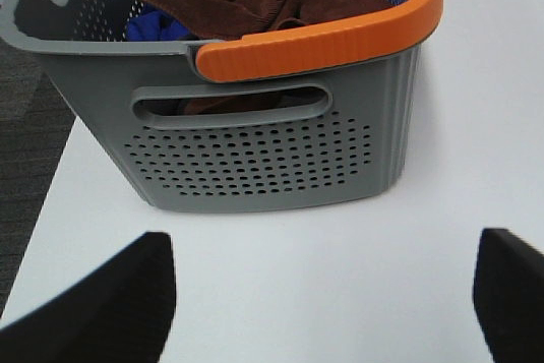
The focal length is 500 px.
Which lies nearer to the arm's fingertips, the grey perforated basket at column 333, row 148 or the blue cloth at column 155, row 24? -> the grey perforated basket
